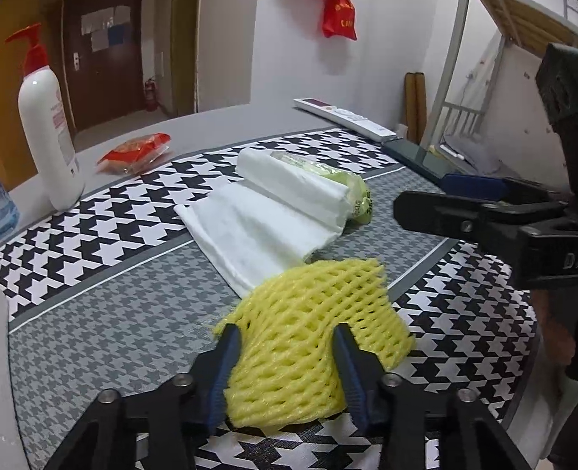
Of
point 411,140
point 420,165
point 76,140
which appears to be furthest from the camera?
point 76,140

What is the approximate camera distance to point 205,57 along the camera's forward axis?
55.52 inches

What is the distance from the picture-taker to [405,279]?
0.170 m

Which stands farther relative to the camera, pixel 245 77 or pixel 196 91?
pixel 196 91

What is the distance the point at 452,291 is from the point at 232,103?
1.488 meters

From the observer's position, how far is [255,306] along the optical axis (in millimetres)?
116

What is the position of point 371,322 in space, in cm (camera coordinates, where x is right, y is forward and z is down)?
(4.2, 12.1, 4.3)

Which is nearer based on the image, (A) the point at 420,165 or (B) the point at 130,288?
(B) the point at 130,288

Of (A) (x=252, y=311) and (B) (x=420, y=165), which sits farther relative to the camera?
(B) (x=420, y=165)

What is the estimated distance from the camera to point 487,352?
128 mm

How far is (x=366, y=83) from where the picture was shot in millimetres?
1522

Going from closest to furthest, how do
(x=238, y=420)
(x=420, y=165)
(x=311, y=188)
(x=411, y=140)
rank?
(x=238, y=420) < (x=311, y=188) < (x=420, y=165) < (x=411, y=140)

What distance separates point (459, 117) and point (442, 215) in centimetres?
173.0

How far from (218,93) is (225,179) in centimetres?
151.2

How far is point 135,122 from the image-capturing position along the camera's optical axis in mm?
2531

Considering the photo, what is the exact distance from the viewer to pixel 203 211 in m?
0.184

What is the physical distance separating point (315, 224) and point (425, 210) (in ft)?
0.234

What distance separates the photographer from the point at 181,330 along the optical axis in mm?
127

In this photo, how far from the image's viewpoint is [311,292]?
0.378 feet

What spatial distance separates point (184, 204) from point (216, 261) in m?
0.076

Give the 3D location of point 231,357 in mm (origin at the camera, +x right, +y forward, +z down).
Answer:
(-22, 91, 47)

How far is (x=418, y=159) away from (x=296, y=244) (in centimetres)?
25.7

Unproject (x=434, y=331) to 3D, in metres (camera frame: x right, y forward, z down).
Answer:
(0.094, 0.140, 0.059)
